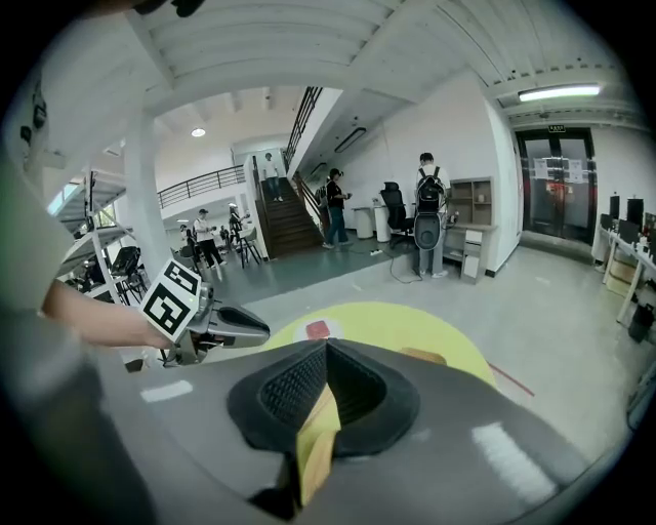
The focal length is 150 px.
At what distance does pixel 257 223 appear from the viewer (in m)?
2.97

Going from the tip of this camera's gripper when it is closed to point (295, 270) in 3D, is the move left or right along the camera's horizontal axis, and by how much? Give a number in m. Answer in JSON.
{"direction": "left", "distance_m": 0.486}

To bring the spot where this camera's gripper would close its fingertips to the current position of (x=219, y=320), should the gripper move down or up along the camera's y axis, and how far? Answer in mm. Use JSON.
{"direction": "down", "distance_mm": 34}

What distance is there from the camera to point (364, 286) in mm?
2018

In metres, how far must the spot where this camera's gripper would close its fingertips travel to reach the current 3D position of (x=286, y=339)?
0.41

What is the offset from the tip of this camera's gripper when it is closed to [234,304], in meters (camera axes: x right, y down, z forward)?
(-0.162, 0.020, 0.144)

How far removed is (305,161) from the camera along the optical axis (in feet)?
12.62

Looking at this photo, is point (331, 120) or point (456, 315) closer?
point (456, 315)

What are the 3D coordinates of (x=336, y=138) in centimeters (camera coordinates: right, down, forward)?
(20.6, -291.6, 305.4)

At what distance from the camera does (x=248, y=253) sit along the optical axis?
359.3cm

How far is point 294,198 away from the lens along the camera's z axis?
16.515 feet

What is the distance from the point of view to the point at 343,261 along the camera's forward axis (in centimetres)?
232.9

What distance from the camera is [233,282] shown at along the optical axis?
91.29 inches

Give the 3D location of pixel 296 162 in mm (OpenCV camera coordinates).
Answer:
(-903, -2932, 3991)

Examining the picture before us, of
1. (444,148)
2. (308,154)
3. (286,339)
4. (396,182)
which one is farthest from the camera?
(308,154)

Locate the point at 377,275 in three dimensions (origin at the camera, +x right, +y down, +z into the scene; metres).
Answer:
(0.676, 0.160, 2.045)

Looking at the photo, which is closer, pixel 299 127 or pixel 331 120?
pixel 331 120

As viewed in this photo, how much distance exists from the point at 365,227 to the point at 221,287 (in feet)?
10.22

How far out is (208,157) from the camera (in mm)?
4527

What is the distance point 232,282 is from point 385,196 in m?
2.99

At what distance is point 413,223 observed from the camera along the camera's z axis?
2.35m

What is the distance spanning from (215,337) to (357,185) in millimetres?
4309

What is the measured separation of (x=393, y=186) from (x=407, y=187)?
308 millimetres

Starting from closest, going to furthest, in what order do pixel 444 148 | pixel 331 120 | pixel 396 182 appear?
pixel 444 148, pixel 331 120, pixel 396 182

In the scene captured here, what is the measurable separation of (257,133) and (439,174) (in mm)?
6762

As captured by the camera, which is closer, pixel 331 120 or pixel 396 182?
pixel 331 120

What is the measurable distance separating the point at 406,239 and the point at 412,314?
106.60 inches
